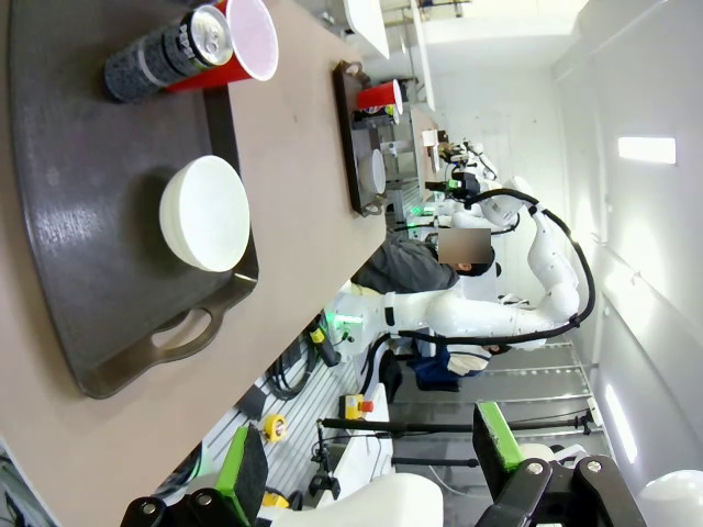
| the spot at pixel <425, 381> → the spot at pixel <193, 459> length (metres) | 3.25 |
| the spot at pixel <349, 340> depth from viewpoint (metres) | 1.18 |
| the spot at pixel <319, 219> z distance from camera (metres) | 0.76 |
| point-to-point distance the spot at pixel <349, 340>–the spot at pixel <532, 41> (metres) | 3.98 |
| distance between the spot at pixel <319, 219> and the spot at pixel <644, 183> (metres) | 3.18 |
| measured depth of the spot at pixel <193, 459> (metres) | 0.51 |
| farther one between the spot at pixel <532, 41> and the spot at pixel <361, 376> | spot at pixel <532, 41> |
